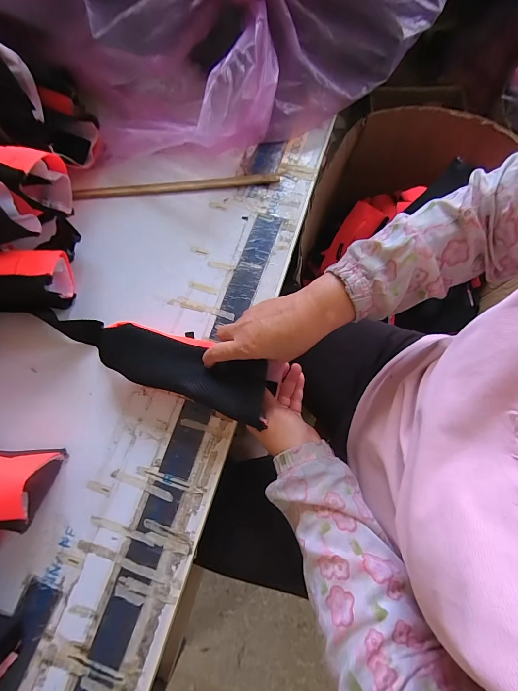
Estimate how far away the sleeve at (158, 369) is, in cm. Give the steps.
Edges: (35, 314), (273, 393)
Physical size ≈ 31.7 cm
Size in pixels = √((273 − 35)² + (393 − 314)²) = 251 px
Focal length ≈ 320 px
Depth = focal length × physical size ÷ size in pixels = 320 × 31.7 ÷ 251 = 40.4 cm
